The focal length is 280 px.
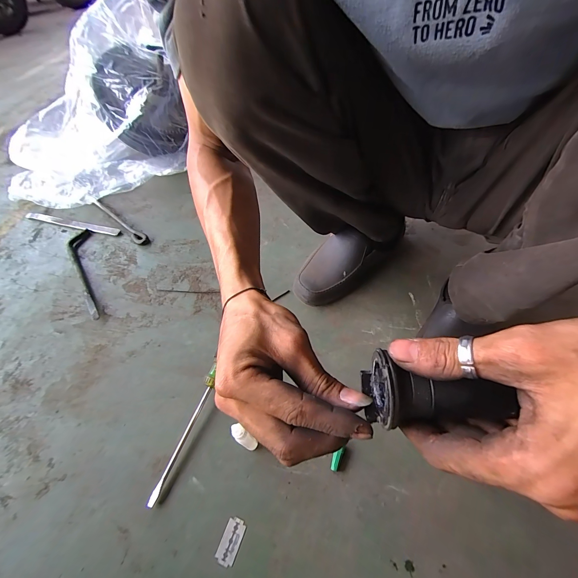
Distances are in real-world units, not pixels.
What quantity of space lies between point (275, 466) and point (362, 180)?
37.4cm

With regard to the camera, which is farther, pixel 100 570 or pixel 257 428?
pixel 100 570

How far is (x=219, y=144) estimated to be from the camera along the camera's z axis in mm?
331

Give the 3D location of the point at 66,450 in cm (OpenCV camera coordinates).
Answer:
(-31.2, 22.6, 38.9)

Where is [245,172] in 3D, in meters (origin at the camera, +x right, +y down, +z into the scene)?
(-0.057, -0.152, 0.364)

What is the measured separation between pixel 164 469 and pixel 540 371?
0.421 meters

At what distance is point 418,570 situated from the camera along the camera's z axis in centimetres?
29.8

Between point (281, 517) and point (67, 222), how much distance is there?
78.9cm

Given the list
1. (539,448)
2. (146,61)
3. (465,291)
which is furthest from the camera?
(146,61)

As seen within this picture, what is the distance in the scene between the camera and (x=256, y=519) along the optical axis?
0.333 m

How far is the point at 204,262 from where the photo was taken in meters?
0.581

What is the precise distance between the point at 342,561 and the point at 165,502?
0.221 metres

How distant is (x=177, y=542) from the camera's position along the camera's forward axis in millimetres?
326

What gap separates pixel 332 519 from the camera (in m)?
0.328

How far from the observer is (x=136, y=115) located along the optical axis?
66.7 cm

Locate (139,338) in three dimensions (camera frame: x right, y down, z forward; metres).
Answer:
(-0.262, 0.087, 0.488)

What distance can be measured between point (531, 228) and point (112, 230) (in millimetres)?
766

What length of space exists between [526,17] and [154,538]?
1.818ft

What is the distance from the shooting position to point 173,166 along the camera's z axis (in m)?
0.762

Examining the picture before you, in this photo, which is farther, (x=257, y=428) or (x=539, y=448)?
(x=257, y=428)

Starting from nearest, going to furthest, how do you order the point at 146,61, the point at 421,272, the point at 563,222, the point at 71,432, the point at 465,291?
1. the point at 563,222
2. the point at 465,291
3. the point at 71,432
4. the point at 421,272
5. the point at 146,61

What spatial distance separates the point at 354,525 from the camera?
32.3cm

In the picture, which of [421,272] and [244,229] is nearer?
[244,229]
